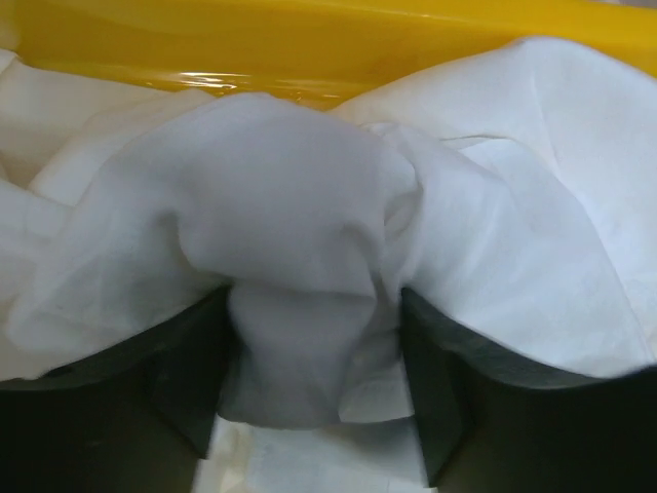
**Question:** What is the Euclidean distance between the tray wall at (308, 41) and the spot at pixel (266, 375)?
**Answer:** 10.7 centimetres

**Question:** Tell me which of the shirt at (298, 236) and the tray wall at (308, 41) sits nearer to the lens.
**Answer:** The shirt

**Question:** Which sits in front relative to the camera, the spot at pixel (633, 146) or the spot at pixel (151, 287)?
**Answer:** The spot at pixel (151, 287)

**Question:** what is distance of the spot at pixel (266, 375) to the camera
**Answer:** 10.0 centimetres

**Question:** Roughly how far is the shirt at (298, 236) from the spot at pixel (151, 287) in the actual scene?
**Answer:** 4.8 centimetres

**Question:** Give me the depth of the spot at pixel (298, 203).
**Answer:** 10.8 centimetres

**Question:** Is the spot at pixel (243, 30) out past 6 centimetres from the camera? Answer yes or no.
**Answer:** Yes

